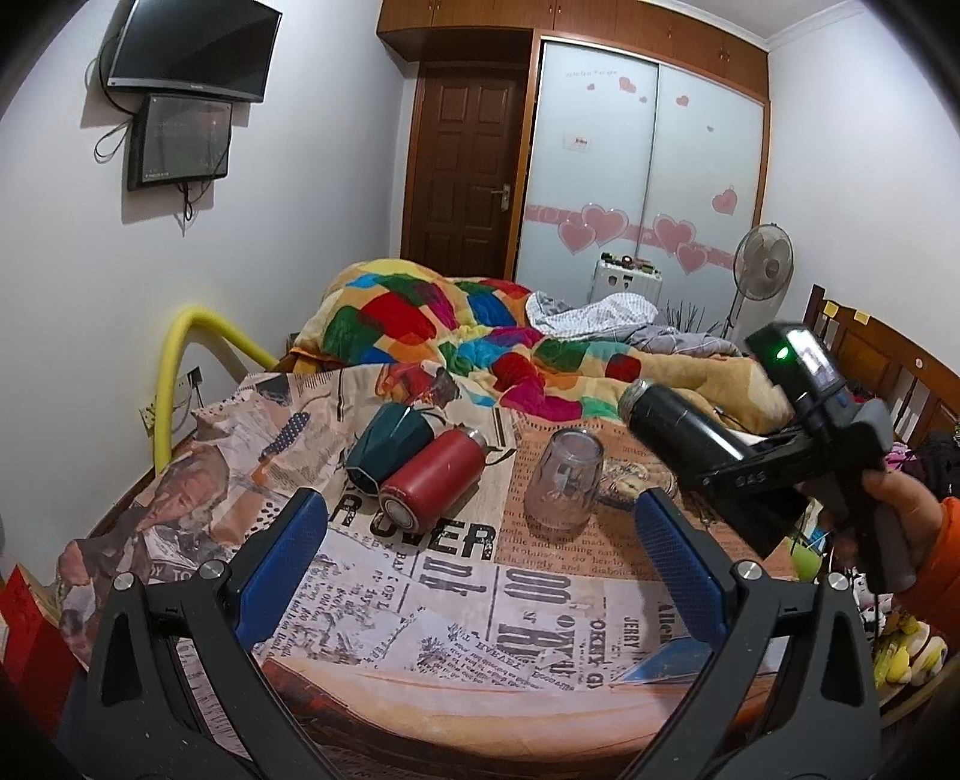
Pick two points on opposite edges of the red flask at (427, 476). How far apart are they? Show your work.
Actual size: about 5.9 cm
Edge pixels: (410, 459), (454, 503)
Size in pixels = sqrt((454 - 410)^2 + (503 - 459)^2) = 62 px
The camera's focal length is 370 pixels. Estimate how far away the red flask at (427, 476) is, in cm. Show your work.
Depth = focal length * actual size / size in pixels = 370 * 5.9 / 62 = 35.2 cm
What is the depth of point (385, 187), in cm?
243.3
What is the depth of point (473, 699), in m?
0.196
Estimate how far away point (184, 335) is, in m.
0.925
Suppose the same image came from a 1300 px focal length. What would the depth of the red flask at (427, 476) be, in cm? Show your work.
Depth = focal length * actual size / size in pixels = 1300 * 5.9 / 62 = 123.7 cm
